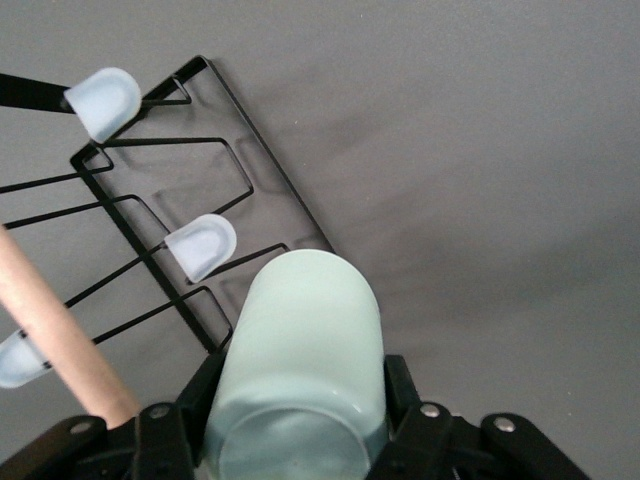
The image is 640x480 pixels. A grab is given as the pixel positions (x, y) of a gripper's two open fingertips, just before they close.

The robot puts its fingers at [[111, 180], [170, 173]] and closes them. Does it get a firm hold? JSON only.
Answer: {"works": false, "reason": "misses"}

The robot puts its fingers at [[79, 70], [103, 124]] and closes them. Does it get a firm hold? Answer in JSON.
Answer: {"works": false, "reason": "misses"}

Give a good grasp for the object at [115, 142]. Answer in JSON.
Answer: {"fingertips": [[131, 123], [132, 161]]}

